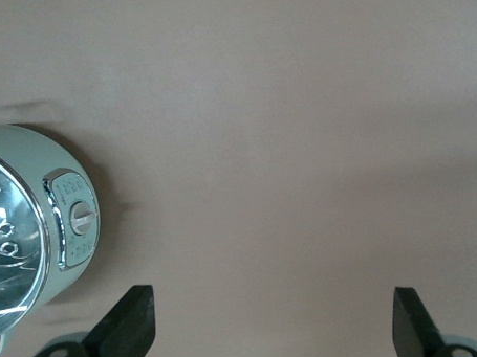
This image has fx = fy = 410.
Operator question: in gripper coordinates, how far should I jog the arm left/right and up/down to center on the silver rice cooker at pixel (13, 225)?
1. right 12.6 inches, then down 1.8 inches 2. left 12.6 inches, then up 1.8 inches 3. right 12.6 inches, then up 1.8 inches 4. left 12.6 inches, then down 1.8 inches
4.
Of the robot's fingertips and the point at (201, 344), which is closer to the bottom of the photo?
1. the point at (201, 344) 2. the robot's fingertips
1.
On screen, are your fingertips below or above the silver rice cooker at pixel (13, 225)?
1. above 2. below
2.
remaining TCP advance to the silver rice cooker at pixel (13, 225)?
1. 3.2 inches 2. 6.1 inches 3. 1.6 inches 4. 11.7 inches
4.
